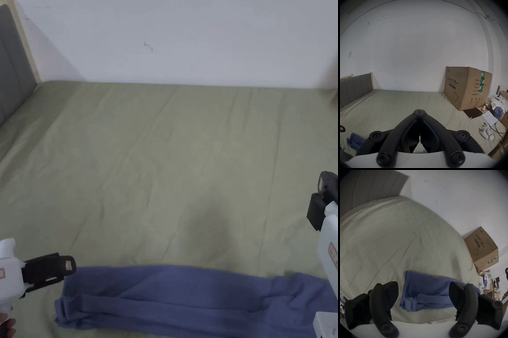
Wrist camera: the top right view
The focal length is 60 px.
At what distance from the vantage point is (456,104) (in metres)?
0.70

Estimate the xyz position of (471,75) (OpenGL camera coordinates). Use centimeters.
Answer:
(47.8, 8.5, -51.2)

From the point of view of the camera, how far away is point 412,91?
1.11m

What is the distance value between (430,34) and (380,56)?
3.527 feet

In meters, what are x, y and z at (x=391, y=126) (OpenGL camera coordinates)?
(-0.243, -0.332, -0.359)

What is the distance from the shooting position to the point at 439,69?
3.598ft

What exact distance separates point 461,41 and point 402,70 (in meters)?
1.34

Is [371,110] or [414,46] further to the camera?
[414,46]

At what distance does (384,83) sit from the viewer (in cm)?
108.9

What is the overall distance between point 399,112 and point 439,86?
86.7 centimetres

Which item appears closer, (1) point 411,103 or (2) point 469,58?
(1) point 411,103

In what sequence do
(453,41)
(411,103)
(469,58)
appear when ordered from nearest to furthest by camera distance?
(411,103) → (453,41) → (469,58)

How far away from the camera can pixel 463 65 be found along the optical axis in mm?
1093

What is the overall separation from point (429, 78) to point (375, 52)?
125.3 cm

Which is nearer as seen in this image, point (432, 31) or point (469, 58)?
point (432, 31)

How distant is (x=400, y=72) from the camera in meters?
1.07

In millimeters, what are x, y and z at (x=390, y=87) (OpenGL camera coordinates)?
(-671, -65, -1118)

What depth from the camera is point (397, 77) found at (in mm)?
1084

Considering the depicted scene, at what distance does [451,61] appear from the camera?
1064 millimetres

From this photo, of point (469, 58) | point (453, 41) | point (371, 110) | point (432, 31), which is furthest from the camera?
point (469, 58)

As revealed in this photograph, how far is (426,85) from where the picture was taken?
115.7 centimetres

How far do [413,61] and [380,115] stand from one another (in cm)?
94.3

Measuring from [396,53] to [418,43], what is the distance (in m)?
0.45
